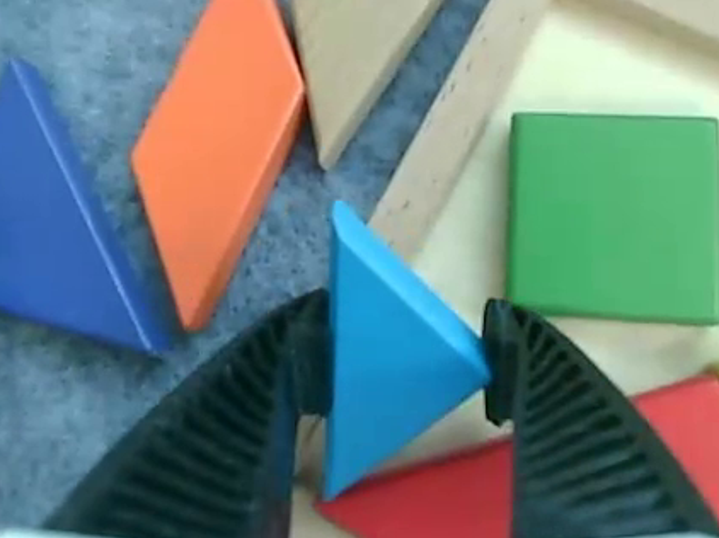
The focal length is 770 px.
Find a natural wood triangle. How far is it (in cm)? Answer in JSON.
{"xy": [362, 40], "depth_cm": 14.3}
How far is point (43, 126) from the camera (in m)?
0.146
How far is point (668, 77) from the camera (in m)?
0.142
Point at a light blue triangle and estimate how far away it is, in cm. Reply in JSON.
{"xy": [380, 336], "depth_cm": 10.6}
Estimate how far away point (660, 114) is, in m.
0.141
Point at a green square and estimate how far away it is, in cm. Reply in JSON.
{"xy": [612, 217], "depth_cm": 13.1}
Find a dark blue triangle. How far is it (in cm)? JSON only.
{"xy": [31, 217], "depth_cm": 14.2}
